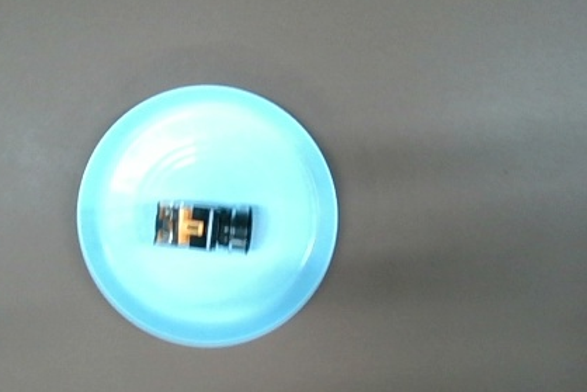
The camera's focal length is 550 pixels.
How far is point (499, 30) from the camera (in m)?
0.379
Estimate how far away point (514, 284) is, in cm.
40.5
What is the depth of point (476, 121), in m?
0.389
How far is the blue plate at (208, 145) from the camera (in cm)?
39.1
